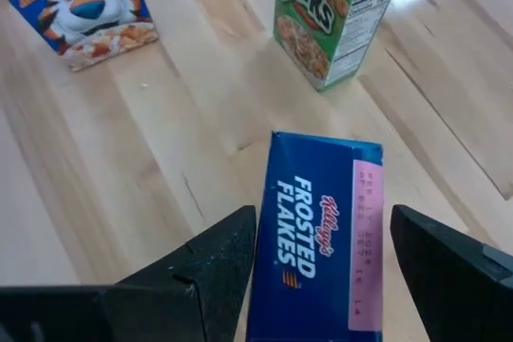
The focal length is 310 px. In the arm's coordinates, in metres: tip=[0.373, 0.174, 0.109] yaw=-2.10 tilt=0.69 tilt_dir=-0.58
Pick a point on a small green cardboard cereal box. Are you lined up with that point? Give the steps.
Small green cardboard cereal box: pixel (324, 28)
Going straight down, the gripper lands at: (331, 221)
Offset right in the picture ~ 0.007 m (measured parallel to the ground, though from here the point appears left of the landing spot)
Offset up in the picture ~ 0.140 m
Picture right, in the arm's axes = (cos(yaw), sin(yaw)) = (cos(-2.10), sin(-2.10)) = (-0.505, -0.863)
Picture up, in the arm's axes = (-sin(yaw), cos(yaw)) = (0.863, -0.505)
Move = offset right * picture right + offset up * picture up = 0.007 * (-0.505, -0.863) + 0.140 * (0.863, -0.505) = (0.117, -0.077) m
Goal = tip + move = (0.373, 0.174) + (0.117, -0.077) = (0.490, 0.097) m
Length of the move = sqrt(0.117**2 + (-0.077)**2) = 0.140 m
Lined up (within 0.02 m)? 0.140 >= 0.02, so no
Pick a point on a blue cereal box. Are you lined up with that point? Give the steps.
Blue cereal box: pixel (315, 303)
Going straight down, the gripper lands at: (331, 221)
Offset right in the picture ~ -0.007 m
Offset up in the picture ~ -0.026 m
Picture right, in the arm's axes = (cos(yaw), sin(yaw)) = (cos(-2.10), sin(-2.10)) = (-0.505, -0.863)
Picture up, in the arm's axes = (-sin(yaw), cos(yaw)) = (0.863, -0.505)
Move = offset right * picture right + offset up * picture up = -0.007 * (-0.505, -0.863) + (-0.026) * (0.863, -0.505) = (-0.019, 0.019) m
Goal = tip + move = (0.373, 0.174) + (-0.019, 0.019) = (0.354, 0.193) m
Length of the move = sqrt((-0.019)**2 + 0.019**2) = 0.027 m
Lined up (within 0.02 m)? 0.027 >= 0.02, so no
